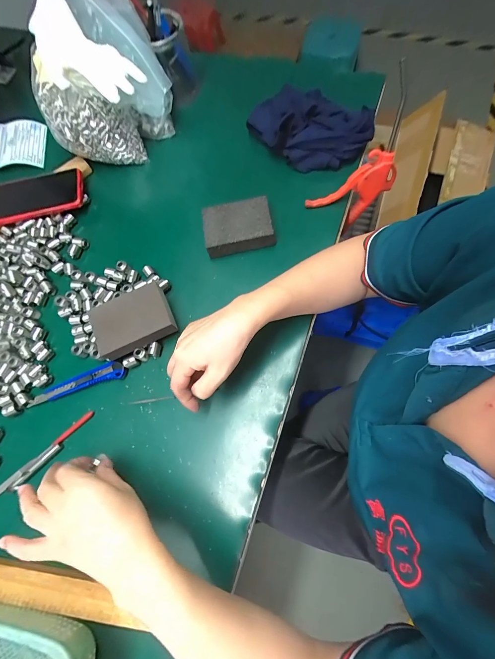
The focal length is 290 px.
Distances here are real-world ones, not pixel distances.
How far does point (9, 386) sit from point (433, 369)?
1.671 ft

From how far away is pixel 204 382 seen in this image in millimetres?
313

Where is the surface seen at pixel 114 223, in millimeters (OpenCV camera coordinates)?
(-221, -173, 535)

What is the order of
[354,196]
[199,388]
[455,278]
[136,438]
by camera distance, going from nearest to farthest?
[455,278]
[199,388]
[136,438]
[354,196]

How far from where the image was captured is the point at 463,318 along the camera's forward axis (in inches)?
7.79

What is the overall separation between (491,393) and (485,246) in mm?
106

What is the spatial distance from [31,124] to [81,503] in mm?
667

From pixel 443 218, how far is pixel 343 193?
197 mm

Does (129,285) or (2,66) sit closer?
(129,285)

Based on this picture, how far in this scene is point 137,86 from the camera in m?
0.489

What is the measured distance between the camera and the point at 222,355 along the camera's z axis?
311mm

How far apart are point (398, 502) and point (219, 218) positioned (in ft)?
1.360

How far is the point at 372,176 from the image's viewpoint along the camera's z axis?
40.9 centimetres

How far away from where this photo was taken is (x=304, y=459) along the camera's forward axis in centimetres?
40.3

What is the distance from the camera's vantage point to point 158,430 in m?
0.373

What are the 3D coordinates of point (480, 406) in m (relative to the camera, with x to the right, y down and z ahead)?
(0.162, 0.054, 0.182)

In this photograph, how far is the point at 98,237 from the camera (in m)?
0.521

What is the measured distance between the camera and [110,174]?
55.9 centimetres

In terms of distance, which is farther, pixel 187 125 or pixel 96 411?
pixel 187 125

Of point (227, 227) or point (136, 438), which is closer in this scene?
point (136, 438)

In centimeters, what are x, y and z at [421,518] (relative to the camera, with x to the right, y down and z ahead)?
(13.5, 14.7, 19.9)

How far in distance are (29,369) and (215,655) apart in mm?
398

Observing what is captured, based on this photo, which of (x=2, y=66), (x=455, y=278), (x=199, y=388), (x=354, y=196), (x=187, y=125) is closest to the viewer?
(x=455, y=278)
